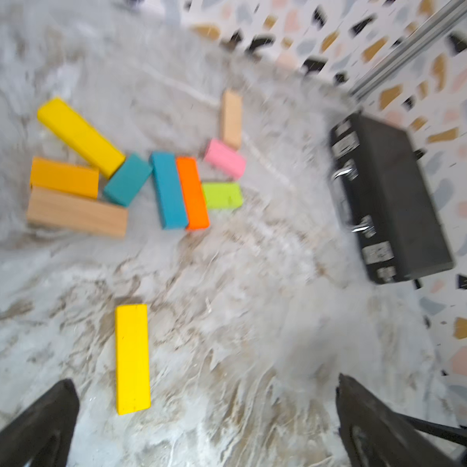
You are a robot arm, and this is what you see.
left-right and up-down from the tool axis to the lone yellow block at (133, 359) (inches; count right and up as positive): [-2.8, -4.8]
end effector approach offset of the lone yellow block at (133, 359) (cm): 11.9
